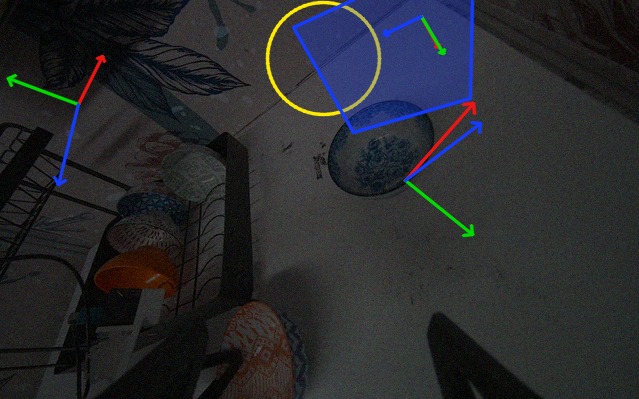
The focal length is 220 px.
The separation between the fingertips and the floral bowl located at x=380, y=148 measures 246 millimetres.
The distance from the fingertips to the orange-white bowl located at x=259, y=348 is 217 millimetres.
